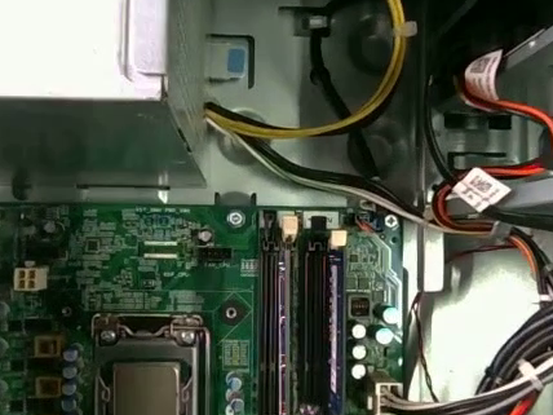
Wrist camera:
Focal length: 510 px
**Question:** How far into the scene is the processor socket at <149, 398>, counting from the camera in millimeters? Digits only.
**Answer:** 222

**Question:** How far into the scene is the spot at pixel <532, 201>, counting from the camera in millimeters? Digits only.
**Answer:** 159

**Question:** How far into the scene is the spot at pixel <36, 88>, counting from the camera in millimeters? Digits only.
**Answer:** 95

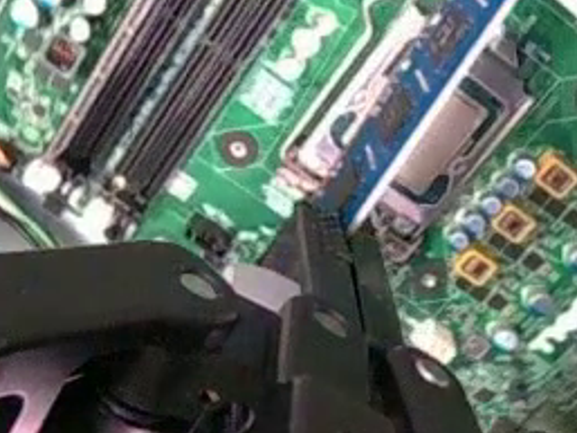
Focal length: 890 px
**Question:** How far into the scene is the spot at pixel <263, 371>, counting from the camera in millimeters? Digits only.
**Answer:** 117

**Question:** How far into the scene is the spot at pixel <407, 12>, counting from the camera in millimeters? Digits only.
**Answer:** 256

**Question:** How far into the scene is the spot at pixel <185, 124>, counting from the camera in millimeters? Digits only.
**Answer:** 271

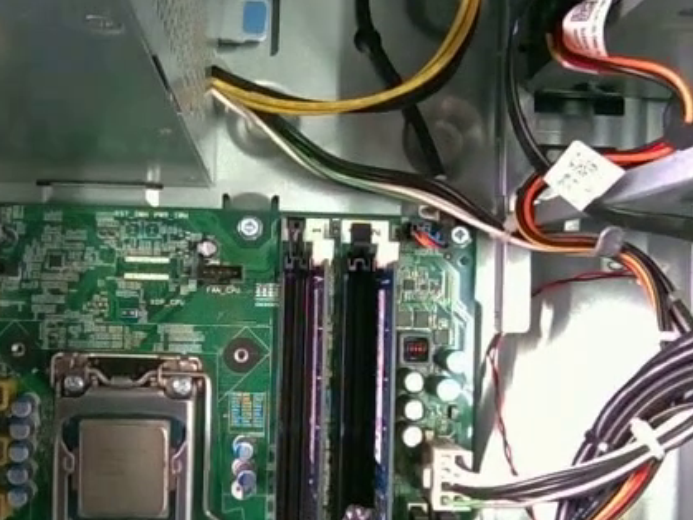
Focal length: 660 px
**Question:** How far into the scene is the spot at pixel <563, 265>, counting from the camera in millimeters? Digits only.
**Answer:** 251

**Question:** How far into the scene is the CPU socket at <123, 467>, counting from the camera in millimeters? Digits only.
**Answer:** 206

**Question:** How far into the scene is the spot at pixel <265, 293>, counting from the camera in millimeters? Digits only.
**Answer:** 223

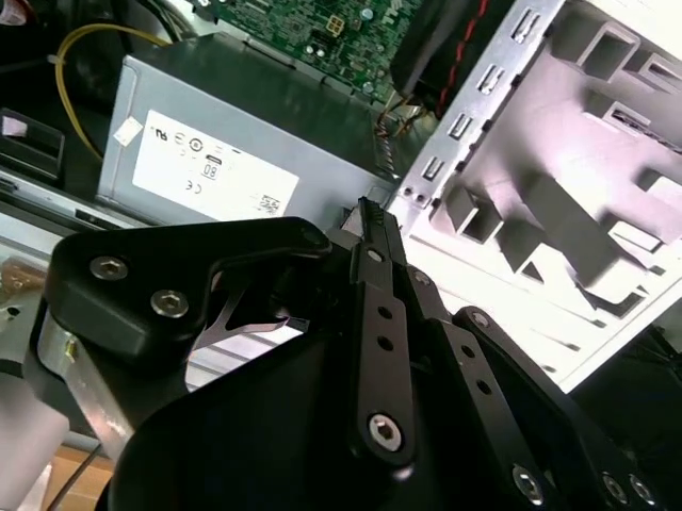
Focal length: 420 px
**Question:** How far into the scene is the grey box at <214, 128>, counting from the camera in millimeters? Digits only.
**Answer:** 203

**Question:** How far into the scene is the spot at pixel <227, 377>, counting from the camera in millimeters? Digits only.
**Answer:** 72

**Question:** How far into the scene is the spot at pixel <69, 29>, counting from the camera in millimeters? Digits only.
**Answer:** 317

